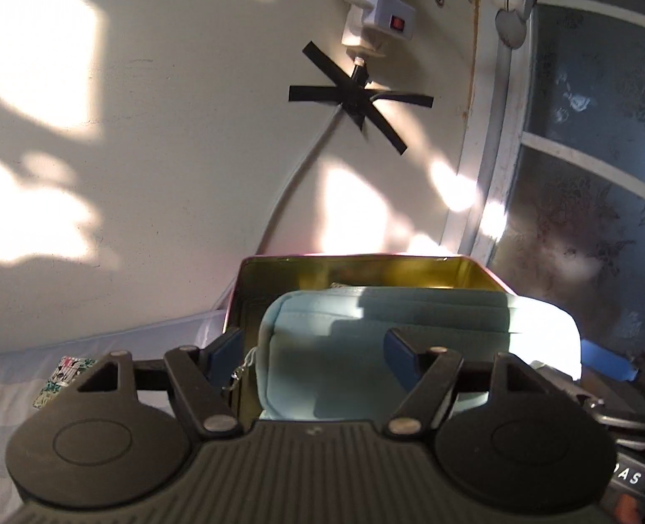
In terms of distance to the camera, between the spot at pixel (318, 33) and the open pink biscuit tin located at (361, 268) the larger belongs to the open pink biscuit tin located at (361, 268).
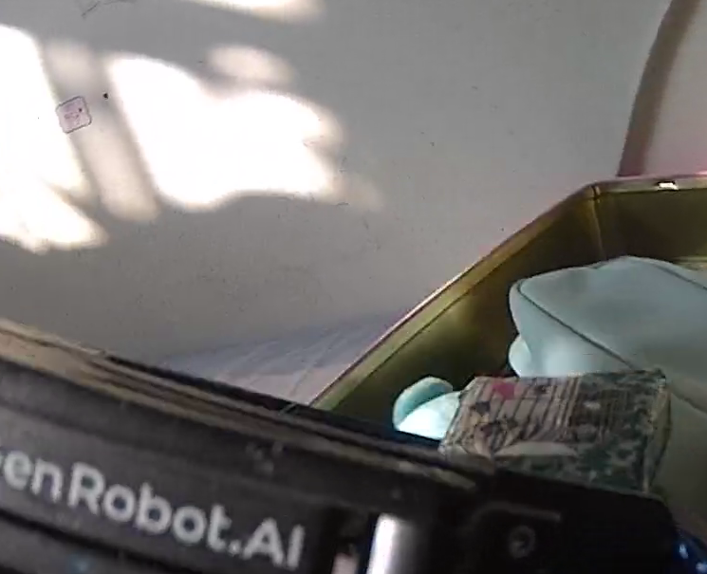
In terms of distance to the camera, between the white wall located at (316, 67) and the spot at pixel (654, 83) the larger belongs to the white wall located at (316, 67).
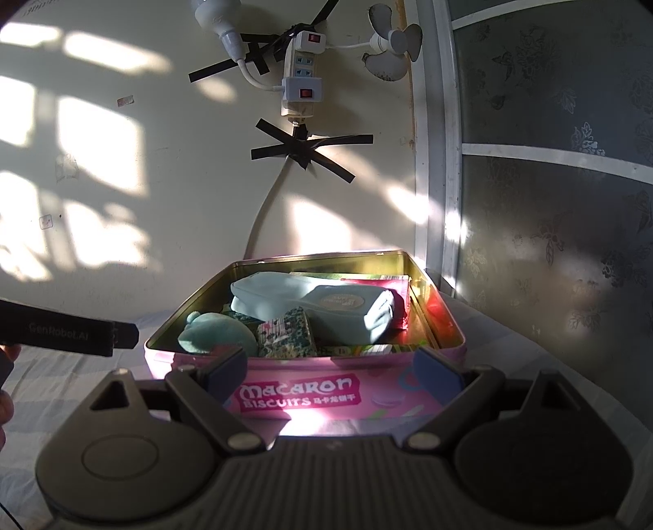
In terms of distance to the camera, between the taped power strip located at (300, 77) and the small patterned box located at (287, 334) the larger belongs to the taped power strip.
